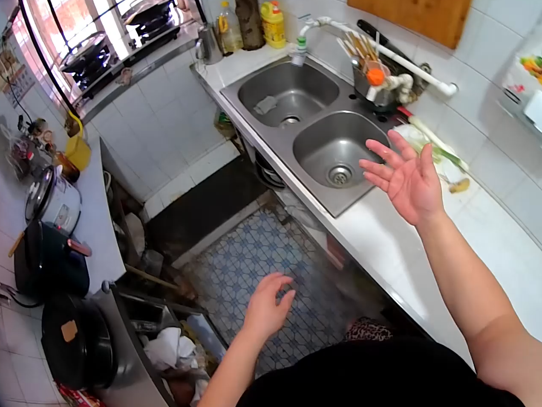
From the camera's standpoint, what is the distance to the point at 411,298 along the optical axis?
0.539m

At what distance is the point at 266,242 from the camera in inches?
61.49

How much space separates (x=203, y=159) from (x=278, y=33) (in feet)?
3.249

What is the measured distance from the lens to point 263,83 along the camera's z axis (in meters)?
1.110

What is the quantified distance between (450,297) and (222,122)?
4.776 feet

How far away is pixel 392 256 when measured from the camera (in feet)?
1.983

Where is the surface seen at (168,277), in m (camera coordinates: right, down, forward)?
(-0.636, 0.429, 1.460)

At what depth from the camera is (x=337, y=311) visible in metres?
1.287

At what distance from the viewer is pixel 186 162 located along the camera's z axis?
5.544 ft

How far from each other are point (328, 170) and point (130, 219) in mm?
1246

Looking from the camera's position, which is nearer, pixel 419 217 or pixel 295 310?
pixel 419 217

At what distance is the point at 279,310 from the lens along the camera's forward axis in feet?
1.442

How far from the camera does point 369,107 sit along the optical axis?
809 mm

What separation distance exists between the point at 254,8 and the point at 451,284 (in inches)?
49.27

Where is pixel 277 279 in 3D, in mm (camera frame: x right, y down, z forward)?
(7, 141, 476)

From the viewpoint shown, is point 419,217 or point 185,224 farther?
point 185,224

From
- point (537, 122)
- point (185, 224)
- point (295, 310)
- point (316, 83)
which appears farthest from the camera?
point (185, 224)

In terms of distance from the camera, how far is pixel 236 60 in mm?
1148

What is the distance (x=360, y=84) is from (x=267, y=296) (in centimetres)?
69.7

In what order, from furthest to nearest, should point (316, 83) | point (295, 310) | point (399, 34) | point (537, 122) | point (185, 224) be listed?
1. point (185, 224)
2. point (295, 310)
3. point (316, 83)
4. point (399, 34)
5. point (537, 122)

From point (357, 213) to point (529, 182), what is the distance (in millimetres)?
509

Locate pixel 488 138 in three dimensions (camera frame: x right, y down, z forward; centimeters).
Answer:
(57.0, -18.2, 51.2)
